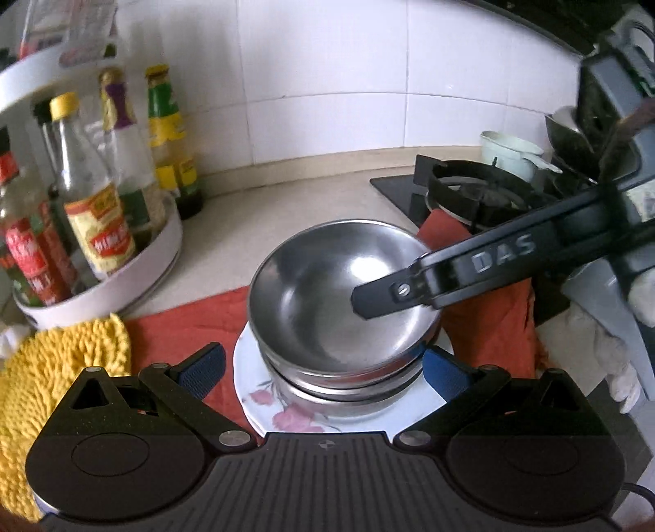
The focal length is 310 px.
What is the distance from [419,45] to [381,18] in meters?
0.109

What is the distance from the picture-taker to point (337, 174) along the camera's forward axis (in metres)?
0.611

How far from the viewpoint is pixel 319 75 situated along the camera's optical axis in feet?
1.594

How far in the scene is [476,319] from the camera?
29.4 centimetres

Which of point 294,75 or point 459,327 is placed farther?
point 294,75

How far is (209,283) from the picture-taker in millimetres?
358

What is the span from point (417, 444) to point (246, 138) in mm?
576

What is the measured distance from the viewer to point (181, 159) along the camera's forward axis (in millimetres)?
428

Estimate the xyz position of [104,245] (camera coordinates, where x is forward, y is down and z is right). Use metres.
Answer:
(0.266, -0.036, -0.244)

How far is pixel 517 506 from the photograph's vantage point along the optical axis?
0.111 feet

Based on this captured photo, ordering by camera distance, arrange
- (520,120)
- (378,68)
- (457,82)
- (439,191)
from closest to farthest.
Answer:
(439,191) < (378,68) < (457,82) < (520,120)

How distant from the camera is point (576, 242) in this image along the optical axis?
9.1cm

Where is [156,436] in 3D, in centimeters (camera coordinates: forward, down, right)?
(5.4, 3.6, -3.9)

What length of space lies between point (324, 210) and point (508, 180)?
36.2 cm

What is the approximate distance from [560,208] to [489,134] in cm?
72.8

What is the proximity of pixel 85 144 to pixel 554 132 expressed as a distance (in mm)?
937

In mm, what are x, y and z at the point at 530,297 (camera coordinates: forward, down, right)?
(305, 23, 239)

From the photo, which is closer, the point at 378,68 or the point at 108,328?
the point at 108,328

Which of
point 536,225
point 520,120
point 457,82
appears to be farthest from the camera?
point 520,120

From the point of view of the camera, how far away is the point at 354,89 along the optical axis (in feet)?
1.716

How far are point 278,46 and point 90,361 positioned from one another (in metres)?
0.562

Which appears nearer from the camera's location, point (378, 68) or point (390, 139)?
point (378, 68)

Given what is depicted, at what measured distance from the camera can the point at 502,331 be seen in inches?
11.07
